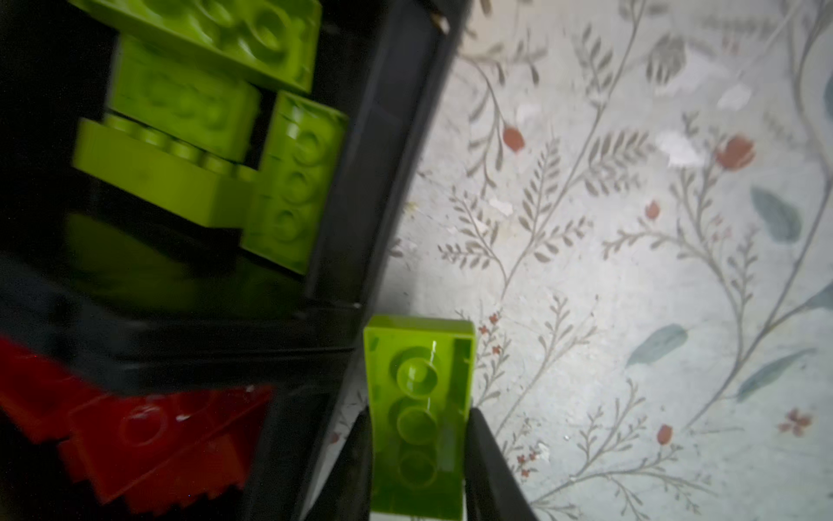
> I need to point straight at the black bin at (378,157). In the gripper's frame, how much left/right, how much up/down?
left: 1.2 centimeters, up: 7.3 centimeters
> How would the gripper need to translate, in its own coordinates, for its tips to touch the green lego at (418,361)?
right: 0.1 centimeters, up: 2.5 centimeters, forward: 0.2 centimeters
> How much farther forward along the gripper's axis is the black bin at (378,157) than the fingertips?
3.4 centimeters
